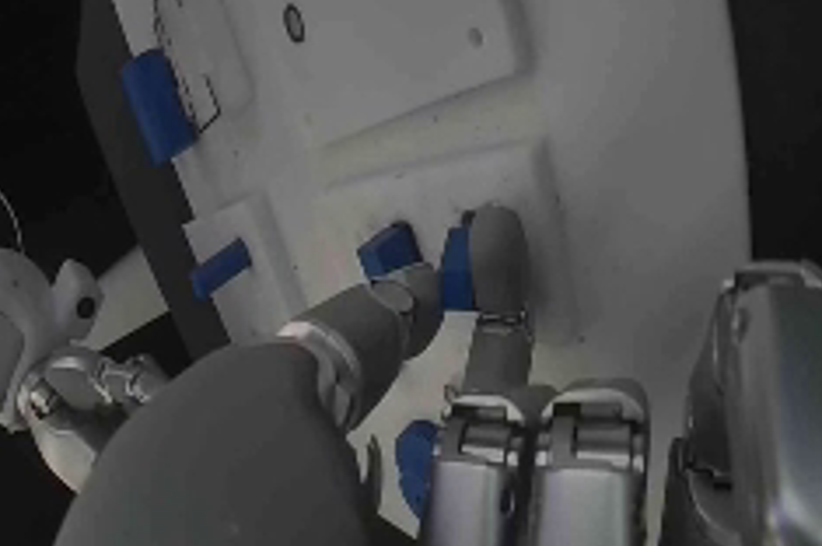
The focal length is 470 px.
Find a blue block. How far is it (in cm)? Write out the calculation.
Location: (162, 124)
Edges: (139, 58), (177, 152)
Span in the image = √((177 - 139)² + (152 - 58)²) = 101 px
Real span ≈ 5.5 cm
Depth = focal length · real span / span in the image = 470 · 5.5 / 101 = 25.6 cm
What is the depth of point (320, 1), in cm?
14.1
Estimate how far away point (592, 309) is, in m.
0.131
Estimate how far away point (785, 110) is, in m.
0.076
